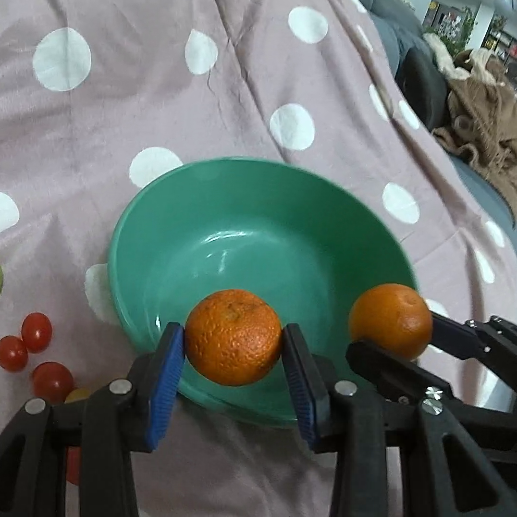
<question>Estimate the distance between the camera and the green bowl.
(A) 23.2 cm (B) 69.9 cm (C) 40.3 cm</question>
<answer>(A) 23.2 cm</answer>
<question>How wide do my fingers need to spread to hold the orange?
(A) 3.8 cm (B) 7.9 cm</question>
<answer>(A) 3.8 cm</answer>
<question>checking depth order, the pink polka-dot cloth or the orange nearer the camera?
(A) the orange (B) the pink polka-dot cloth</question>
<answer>(A) the orange</answer>
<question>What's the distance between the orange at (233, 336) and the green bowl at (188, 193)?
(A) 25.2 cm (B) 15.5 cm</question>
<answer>(B) 15.5 cm</answer>
